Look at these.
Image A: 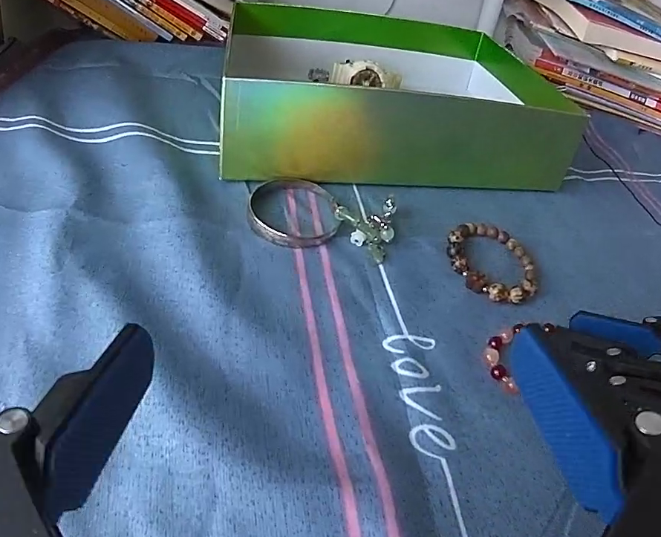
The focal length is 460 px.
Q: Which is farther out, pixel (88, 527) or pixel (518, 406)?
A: Pixel (518, 406).
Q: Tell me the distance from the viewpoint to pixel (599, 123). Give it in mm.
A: 472 mm.
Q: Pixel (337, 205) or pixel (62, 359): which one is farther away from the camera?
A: Pixel (337, 205).
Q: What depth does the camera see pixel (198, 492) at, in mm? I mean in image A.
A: 152 mm.
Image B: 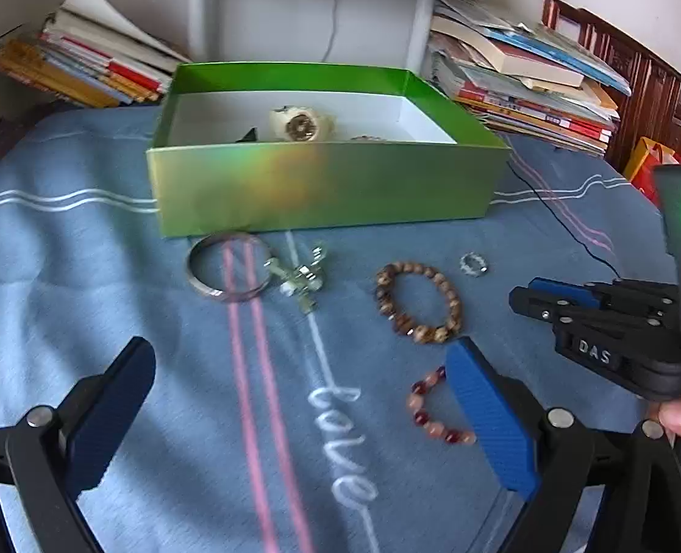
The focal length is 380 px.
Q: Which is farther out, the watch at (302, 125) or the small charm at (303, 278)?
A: The watch.
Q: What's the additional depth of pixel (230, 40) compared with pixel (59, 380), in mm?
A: 337 mm.
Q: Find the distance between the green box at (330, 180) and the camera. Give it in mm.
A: 248 mm.
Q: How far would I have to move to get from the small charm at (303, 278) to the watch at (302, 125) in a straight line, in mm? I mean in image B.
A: 186 mm.
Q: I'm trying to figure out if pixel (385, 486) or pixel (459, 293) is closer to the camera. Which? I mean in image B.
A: Pixel (385, 486).
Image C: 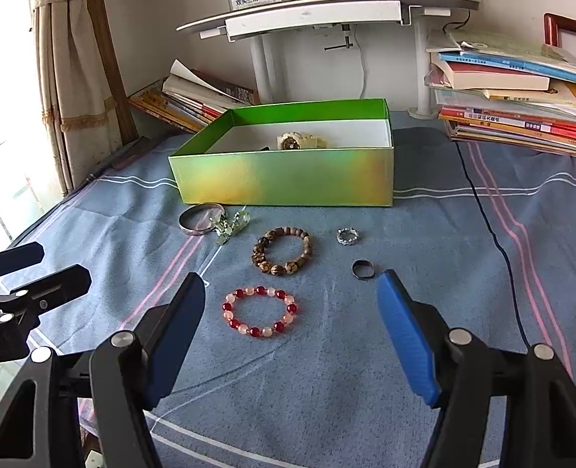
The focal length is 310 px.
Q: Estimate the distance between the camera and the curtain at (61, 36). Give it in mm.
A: 366 mm.
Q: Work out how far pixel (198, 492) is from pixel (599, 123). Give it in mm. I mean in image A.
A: 559 mm.
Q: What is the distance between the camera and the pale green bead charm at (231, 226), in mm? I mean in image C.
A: 352 mm.
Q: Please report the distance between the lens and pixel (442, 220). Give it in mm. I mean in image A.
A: 298 mm.
